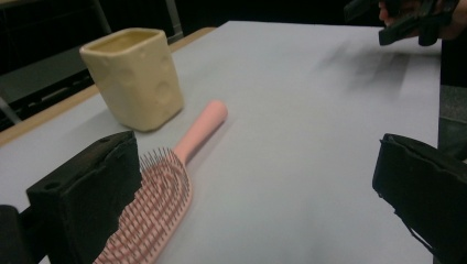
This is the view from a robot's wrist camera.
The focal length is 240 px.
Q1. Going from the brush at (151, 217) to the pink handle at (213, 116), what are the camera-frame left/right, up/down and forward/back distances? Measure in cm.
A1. right 4.8, up 9.6 and forward 8.3

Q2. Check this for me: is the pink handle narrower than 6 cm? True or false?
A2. true

